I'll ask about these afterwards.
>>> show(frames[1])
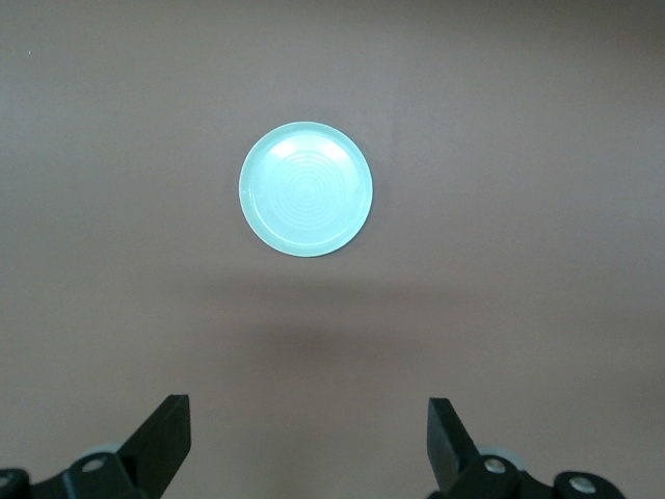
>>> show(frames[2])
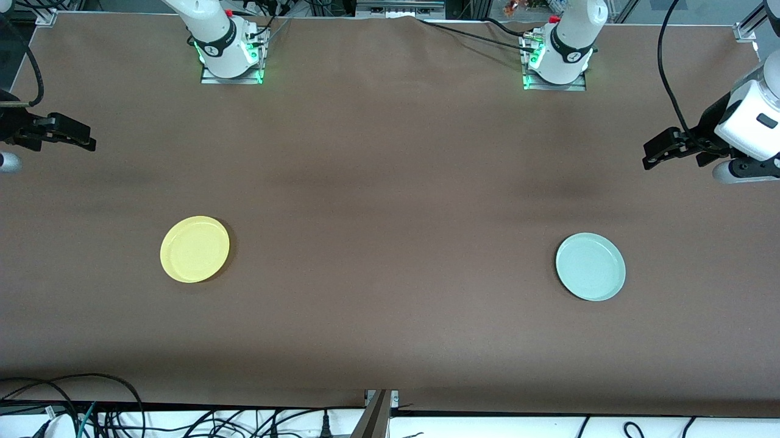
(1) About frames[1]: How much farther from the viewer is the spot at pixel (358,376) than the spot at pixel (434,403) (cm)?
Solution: The spot at pixel (358,376) is farther by 47.4 centimetres.
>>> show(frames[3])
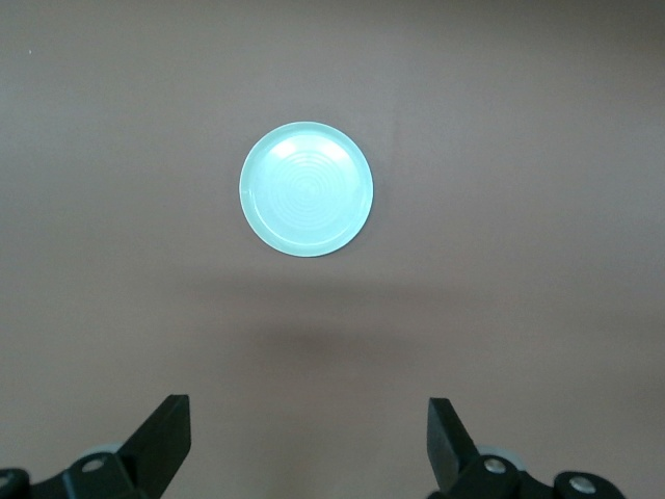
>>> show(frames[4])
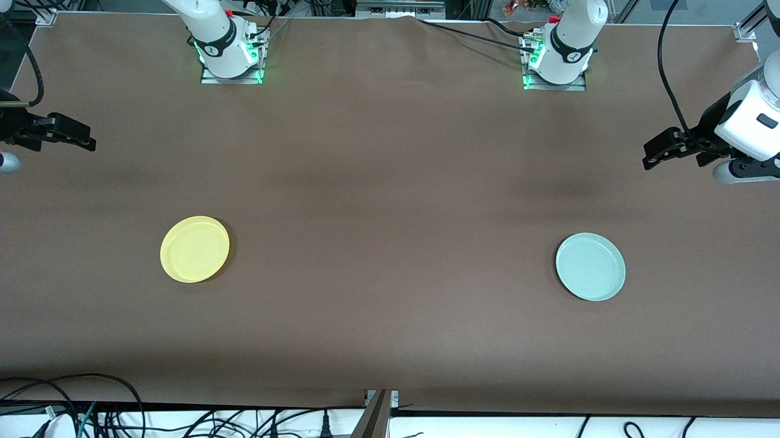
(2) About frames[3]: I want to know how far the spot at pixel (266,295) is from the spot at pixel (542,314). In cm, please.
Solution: roughly 41.2 centimetres
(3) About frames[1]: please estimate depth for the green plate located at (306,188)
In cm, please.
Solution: About 57.4 centimetres from the camera.
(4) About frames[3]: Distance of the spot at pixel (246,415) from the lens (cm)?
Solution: 62.5 centimetres from the camera.
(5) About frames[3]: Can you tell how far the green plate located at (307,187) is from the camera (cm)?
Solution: Around 57.4 centimetres.
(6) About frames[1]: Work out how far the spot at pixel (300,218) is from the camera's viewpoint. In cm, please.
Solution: Around 57.9 centimetres.
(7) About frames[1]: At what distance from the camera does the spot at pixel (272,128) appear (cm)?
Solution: The spot at pixel (272,128) sits about 56.5 centimetres away.
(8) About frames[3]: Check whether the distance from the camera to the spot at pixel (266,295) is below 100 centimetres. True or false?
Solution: true
